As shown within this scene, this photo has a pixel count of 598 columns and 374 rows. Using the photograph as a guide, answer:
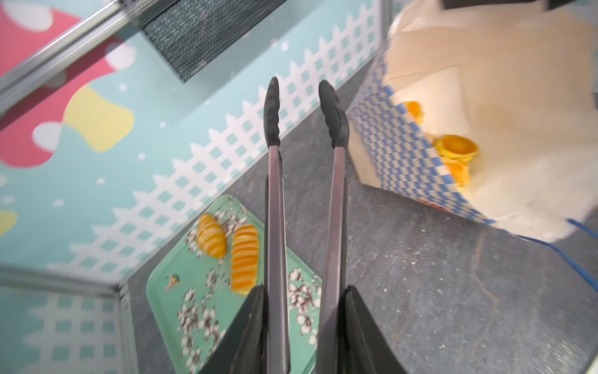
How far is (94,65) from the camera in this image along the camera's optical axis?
0.391 m

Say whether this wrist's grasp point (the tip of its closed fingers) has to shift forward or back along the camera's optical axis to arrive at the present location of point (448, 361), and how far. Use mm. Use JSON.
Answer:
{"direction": "forward", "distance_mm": 222}

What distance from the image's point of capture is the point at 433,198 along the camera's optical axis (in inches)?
12.12

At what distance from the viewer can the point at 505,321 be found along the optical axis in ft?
1.040

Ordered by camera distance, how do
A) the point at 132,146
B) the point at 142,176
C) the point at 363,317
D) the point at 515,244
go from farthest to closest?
the point at 142,176
the point at 132,146
the point at 515,244
the point at 363,317

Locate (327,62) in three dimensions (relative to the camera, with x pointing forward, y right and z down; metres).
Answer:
(0.695, 0.081, -0.369)

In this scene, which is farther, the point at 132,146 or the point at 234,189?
the point at 234,189

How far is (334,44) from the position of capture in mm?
677

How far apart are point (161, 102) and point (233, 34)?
0.250 metres

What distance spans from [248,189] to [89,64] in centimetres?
40.1

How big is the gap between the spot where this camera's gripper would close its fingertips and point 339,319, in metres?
0.020

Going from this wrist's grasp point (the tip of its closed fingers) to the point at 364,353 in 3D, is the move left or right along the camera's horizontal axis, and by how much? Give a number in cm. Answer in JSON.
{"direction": "right", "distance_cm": 2.0}

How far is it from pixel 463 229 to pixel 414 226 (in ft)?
0.270

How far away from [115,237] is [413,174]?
0.734m

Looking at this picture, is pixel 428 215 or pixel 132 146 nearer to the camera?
pixel 428 215

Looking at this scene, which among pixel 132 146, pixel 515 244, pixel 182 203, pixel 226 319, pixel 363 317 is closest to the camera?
pixel 363 317

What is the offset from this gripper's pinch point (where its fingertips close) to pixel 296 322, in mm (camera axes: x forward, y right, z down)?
(310, -12, 205)

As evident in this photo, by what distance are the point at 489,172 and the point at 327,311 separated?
1.447 ft

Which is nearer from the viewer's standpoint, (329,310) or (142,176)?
(329,310)

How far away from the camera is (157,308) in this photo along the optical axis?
50.5cm

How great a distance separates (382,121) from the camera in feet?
0.979

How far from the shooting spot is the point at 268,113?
136 mm

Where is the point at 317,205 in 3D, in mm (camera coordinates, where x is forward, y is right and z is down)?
(523, 36, 56)

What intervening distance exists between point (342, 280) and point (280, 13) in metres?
0.632

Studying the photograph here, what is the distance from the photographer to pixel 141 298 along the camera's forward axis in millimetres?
550

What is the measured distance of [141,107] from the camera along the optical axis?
46.2cm

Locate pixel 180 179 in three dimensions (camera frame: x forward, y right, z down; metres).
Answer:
(0.595, -0.349, -0.004)
